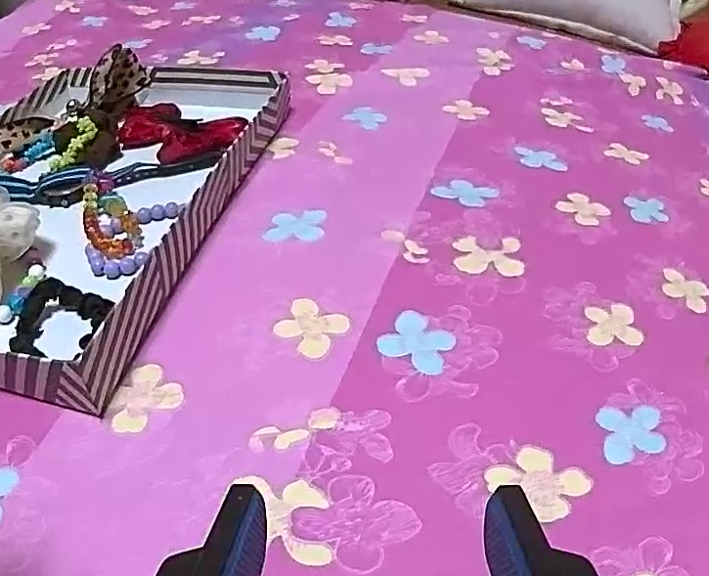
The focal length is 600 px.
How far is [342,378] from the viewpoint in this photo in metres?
0.279

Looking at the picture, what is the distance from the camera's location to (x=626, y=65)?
66.9 centimetres

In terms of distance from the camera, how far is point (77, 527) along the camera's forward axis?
211 millimetres

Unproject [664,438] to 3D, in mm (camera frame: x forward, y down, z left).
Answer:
(257, 70, -150)

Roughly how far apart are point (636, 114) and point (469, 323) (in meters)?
0.397

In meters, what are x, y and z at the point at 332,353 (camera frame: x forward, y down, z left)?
(0.291, 0.032, 0.010)

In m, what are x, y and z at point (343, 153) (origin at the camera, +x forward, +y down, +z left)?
(0.443, -0.101, 0.008)

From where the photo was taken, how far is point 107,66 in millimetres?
443

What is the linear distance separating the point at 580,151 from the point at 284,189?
257mm

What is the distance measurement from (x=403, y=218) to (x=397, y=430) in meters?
0.163

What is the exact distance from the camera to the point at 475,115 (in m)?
0.513

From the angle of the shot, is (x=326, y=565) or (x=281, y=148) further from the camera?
(x=281, y=148)

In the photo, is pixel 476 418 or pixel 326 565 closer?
pixel 326 565

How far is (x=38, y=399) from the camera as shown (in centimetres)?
25.5

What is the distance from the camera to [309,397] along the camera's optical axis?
0.270 meters

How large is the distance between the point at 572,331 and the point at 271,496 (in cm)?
18.3

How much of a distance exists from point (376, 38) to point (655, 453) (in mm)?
569

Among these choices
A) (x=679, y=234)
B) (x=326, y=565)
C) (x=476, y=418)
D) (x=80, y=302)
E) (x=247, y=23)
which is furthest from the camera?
(x=247, y=23)

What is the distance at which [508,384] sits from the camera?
280 mm

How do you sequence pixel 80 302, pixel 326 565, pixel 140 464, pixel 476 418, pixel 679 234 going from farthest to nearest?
pixel 679 234, pixel 80 302, pixel 476 418, pixel 140 464, pixel 326 565

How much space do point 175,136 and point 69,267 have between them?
140 millimetres

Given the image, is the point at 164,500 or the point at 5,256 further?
the point at 5,256

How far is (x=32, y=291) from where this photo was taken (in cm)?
28.9
